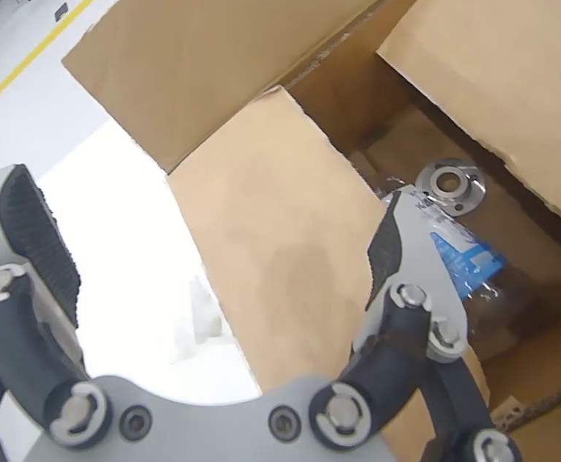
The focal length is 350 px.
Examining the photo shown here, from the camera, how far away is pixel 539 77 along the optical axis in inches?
8.57

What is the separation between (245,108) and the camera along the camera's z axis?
26.2cm

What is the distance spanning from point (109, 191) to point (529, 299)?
1.698ft

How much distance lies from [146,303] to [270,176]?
0.989 feet

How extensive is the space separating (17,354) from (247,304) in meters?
0.171

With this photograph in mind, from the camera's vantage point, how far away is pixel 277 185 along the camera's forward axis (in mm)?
236

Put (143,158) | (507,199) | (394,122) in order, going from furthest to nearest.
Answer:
1. (143,158)
2. (394,122)
3. (507,199)

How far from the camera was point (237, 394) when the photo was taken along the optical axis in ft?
1.276

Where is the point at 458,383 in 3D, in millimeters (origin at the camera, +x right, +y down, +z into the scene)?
(39, 34, 89)

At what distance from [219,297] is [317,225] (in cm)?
8.2

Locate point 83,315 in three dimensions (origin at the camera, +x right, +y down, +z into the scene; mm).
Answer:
(-283, 127, 484)

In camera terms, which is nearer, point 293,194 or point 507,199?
point 293,194

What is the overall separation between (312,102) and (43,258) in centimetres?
26.6

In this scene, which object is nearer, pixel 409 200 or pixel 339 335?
pixel 409 200

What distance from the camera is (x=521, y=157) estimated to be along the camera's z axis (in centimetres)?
22.5

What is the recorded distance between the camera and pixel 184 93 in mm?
259

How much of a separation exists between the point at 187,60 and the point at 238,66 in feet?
0.132

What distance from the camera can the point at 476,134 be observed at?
0.242 m

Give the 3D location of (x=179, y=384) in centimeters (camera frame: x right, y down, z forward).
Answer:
(-11.6, 17.7, 41.4)

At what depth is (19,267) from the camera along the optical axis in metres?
0.074

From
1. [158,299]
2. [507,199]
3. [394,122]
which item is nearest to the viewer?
[507,199]

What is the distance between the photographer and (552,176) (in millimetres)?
216

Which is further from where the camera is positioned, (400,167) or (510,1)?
(400,167)
